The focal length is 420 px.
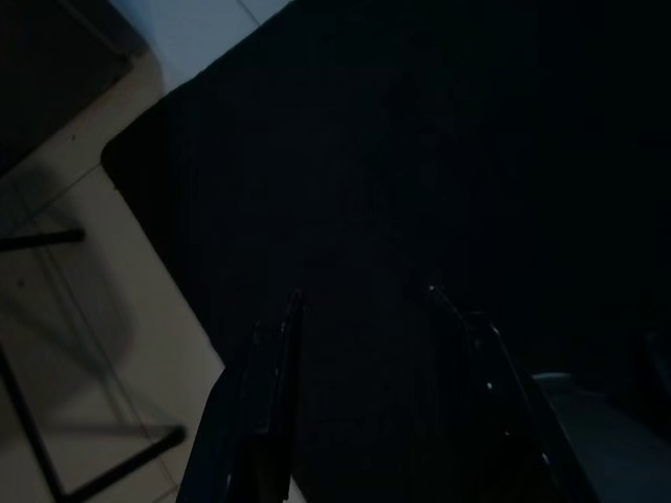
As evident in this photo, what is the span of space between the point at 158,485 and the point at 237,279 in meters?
0.39

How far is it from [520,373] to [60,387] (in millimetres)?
934

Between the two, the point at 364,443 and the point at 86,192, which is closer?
the point at 364,443

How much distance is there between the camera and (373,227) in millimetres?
596

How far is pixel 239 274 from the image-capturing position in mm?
641

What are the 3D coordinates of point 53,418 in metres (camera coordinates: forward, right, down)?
(0.778, -0.523, 0.307)

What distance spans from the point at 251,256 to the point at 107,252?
1.148ft

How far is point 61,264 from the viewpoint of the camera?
32.39 inches

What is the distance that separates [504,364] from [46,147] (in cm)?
101.3

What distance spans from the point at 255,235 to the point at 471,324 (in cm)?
57.4

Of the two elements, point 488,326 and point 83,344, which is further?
point 83,344

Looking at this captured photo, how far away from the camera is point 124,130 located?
797mm

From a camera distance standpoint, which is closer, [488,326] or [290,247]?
[488,326]

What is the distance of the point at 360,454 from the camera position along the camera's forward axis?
0.56m

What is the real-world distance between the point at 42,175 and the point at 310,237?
61.6cm

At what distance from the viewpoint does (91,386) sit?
2.558 feet

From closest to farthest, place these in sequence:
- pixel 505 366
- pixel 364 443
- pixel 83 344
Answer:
pixel 505 366, pixel 364 443, pixel 83 344

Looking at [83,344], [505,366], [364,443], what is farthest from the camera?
[83,344]

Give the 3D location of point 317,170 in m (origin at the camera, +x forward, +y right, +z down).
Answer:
(0.626, -0.027, -0.123)

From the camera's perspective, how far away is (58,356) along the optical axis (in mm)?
800

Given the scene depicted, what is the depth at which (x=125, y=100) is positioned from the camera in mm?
807

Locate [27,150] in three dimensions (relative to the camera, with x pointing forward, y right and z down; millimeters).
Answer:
(873, -642, -215)

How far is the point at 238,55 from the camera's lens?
2.324ft
